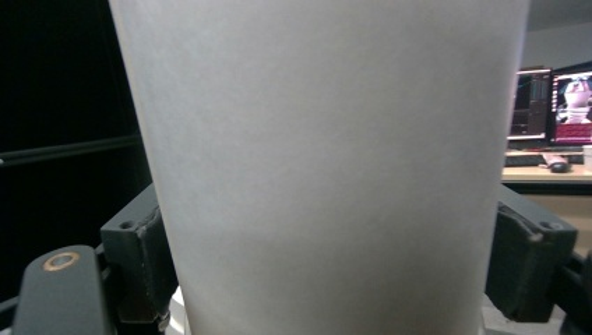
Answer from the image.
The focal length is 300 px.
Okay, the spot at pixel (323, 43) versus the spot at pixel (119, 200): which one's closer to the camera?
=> the spot at pixel (323, 43)
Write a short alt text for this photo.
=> A close-up of a plain, tapered, cup-like object between the jaws of a gripper, with a computer desk behind.
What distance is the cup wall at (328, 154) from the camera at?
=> 4.3 centimeters
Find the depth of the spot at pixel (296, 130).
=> 4.2 centimeters
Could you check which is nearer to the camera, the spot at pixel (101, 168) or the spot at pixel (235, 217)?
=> the spot at pixel (235, 217)
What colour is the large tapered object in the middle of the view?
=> Light grey or off-white
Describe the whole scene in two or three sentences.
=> A plain, smooth object that tapers towards the bottom, like a paper cup, fills the middle of the view between two dark gripper jaws. The area on the left is very dark. In the background on the right, monitors stand on a desk with a mouse.
